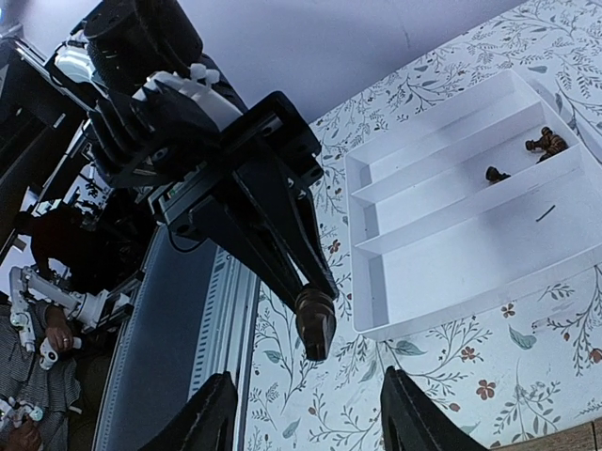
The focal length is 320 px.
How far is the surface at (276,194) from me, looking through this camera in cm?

15.0 centimeters.

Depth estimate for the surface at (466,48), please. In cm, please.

45.4 centimeters.

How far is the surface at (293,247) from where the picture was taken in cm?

15.0 centimeters.

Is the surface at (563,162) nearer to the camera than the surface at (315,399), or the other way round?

The surface at (563,162).

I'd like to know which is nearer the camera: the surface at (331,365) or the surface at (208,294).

The surface at (331,365).

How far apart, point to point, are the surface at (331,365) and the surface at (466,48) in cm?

54.2 centimeters.

